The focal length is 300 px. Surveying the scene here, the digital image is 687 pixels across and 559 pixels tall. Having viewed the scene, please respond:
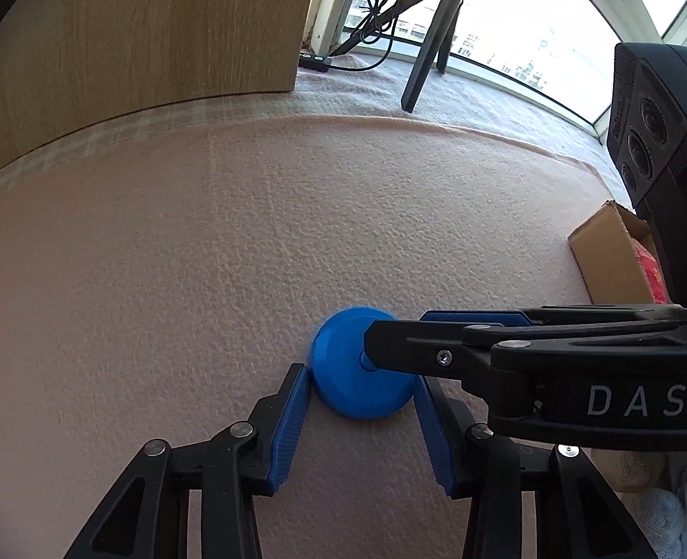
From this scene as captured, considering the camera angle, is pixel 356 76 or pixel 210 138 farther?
pixel 356 76

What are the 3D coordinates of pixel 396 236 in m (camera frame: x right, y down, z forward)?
(0.031, -0.026, 0.178)

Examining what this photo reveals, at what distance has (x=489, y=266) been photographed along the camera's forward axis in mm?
187

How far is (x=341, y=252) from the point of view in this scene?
0.535ft

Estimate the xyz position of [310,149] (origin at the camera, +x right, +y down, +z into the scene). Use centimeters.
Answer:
(-2.4, -9.1, 19.8)

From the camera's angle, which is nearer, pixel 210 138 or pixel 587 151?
pixel 210 138

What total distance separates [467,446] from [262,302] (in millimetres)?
107

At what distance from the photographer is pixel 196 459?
0.216 ft

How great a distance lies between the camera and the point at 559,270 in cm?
21.1

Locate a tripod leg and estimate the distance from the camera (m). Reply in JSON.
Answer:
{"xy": [423, 66], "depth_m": 0.238}

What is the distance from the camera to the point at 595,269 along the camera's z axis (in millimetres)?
203

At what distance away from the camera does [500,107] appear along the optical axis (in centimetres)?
37.5

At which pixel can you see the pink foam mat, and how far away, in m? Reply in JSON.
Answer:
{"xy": [212, 263], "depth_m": 0.142}

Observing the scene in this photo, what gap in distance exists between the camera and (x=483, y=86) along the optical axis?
0.40 meters

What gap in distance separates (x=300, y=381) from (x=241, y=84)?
242 mm

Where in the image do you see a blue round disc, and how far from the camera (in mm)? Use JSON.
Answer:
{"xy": [345, 375], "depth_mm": 118}

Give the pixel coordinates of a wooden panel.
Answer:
[139, 46]

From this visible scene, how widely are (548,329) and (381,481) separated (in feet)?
0.33

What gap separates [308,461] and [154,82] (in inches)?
11.21

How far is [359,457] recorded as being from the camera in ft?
0.38

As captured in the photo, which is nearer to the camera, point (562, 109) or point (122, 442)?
point (122, 442)

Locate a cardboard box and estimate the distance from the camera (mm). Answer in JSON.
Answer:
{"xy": [604, 257], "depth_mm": 191}
